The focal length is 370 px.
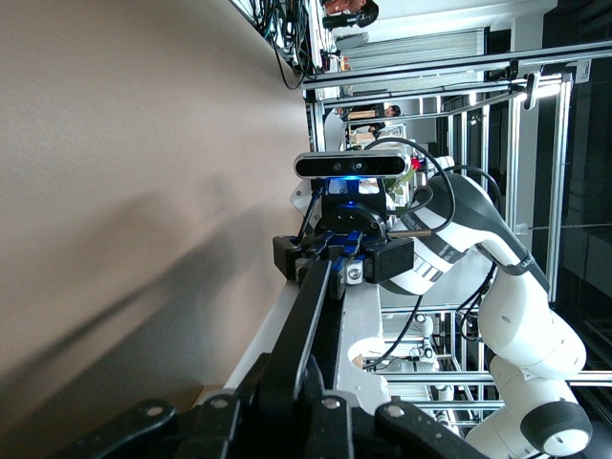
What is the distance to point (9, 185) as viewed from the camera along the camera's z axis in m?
0.205

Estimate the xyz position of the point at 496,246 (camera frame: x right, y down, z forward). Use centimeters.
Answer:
(25.1, 1.7, 49.3)

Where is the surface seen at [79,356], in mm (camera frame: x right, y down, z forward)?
(-154, 82, 247)

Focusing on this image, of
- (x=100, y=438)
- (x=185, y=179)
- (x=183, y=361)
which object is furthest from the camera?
(x=185, y=179)

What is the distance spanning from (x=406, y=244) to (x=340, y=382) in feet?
0.552

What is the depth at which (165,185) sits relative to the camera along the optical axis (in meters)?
0.368

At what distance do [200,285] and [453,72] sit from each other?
118.3 cm

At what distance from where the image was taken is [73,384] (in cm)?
24.0

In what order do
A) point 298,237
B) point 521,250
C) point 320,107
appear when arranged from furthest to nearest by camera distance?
point 320,107, point 521,250, point 298,237

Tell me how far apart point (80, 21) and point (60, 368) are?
0.241 meters

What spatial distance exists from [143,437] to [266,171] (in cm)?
67.9

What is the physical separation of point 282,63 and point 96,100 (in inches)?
31.77

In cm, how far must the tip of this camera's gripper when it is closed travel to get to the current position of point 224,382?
35.8

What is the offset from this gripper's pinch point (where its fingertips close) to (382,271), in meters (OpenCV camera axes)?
(0.070, -0.032, 0.140)

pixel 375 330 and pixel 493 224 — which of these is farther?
pixel 493 224

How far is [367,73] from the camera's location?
1.276 m

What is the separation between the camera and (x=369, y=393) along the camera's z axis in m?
0.175

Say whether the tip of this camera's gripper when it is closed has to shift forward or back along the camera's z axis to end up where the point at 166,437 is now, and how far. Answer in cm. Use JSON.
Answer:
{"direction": "back", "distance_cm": 5.4}

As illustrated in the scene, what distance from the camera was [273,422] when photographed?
120 mm

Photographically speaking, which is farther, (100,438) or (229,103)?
(229,103)

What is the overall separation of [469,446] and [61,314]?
0.799 feet

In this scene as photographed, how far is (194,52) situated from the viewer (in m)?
0.451

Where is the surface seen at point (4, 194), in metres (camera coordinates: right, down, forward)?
(-0.167, -0.022, 0.202)

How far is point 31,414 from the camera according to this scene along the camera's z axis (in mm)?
210

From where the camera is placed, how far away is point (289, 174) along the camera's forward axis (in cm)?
100.0

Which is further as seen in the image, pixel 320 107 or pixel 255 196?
pixel 320 107

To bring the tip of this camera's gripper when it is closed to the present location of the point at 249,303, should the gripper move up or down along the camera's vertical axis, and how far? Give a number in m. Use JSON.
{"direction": "down", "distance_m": 0.051}
